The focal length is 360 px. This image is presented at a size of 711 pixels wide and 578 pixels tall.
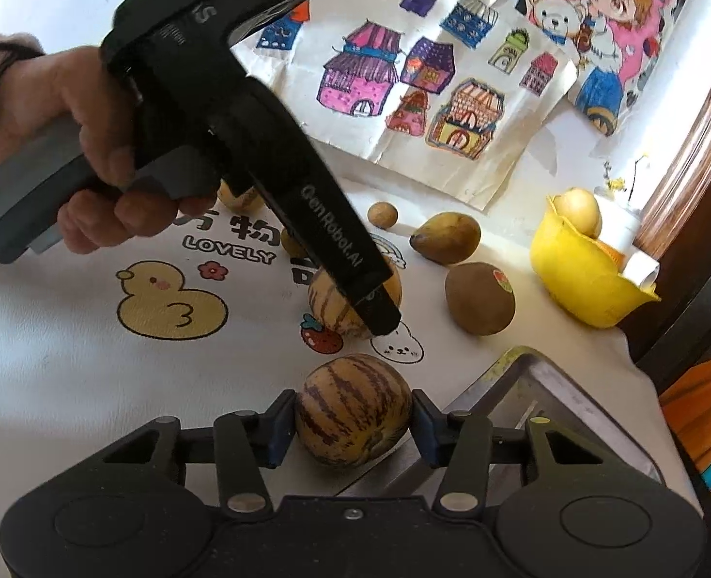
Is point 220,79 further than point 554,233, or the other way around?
point 554,233

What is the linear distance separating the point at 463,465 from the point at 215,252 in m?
0.209

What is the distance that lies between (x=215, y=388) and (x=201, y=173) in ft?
0.318

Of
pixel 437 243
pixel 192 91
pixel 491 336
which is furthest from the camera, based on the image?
pixel 437 243

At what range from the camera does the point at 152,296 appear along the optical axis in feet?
0.590

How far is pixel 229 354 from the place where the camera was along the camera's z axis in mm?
175

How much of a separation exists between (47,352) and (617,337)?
0.612 m

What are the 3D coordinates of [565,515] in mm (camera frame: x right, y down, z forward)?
(36, 37, 44)

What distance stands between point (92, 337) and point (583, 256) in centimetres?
44.6

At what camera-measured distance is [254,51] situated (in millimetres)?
308

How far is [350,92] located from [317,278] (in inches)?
9.96

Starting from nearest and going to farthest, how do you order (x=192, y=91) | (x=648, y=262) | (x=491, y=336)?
1. (x=192, y=91)
2. (x=491, y=336)
3. (x=648, y=262)

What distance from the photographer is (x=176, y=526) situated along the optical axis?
43 millimetres

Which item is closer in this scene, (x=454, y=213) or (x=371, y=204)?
(x=454, y=213)

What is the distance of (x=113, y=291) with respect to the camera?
0.553 ft

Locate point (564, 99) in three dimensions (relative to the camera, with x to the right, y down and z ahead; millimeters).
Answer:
(277, -257, 376)

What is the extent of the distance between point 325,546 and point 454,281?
0.838 feet

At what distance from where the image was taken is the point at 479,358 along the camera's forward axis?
0.856 feet

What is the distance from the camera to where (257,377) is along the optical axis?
0.172 meters

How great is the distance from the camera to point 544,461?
0.206 ft

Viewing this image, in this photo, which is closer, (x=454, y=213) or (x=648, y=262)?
(x=454, y=213)

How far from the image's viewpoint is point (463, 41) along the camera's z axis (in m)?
0.323

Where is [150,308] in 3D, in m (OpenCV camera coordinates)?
(-0.110, 0.009, 0.172)
